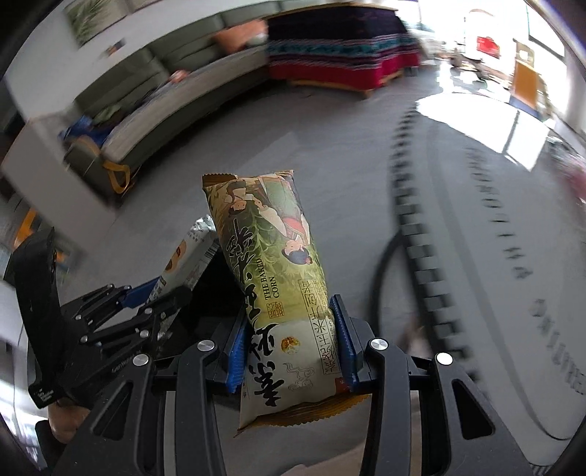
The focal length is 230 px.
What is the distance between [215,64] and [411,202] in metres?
1.724

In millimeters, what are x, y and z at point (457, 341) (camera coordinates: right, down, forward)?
(130, 75, 134)

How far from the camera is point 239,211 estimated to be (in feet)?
0.423

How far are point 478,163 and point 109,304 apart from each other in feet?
1.533

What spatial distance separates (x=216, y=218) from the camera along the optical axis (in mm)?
136

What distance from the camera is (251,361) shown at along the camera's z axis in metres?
0.092

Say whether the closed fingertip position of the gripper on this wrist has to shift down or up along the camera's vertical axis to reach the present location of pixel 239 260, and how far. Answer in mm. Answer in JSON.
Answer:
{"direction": "up", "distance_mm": 30}

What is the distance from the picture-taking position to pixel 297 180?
87.4 cm

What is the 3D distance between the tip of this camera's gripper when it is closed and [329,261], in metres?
0.544

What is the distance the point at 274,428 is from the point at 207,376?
1.841 feet

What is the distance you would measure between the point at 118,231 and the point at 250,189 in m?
1.377

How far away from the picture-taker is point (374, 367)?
7.0 cm

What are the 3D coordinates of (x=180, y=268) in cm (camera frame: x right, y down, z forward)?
(-9.8, 1.8, 17.5)

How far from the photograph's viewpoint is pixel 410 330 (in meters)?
0.500

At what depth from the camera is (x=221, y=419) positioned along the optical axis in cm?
46.1

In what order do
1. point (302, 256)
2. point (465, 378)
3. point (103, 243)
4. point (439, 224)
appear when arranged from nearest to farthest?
point (465, 378) → point (302, 256) → point (439, 224) → point (103, 243)

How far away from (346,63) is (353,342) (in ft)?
4.778

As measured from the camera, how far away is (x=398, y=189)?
0.221 metres

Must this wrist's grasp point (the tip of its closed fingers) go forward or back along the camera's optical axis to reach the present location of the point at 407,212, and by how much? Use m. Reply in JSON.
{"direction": "forward", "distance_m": 0.075}

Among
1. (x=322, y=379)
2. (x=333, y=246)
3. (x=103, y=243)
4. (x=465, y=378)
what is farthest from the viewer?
(x=103, y=243)

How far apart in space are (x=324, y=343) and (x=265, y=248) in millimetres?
55

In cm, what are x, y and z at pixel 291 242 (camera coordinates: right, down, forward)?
(-0.2, -0.3, 12.0)

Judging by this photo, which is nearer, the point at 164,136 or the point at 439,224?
the point at 439,224

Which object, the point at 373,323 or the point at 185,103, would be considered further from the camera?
the point at 185,103

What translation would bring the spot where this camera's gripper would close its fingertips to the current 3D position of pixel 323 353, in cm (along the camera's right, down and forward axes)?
(1.1, 1.0, -3.9)

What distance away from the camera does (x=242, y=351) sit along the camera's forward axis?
0.284 feet

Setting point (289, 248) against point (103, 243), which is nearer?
point (289, 248)
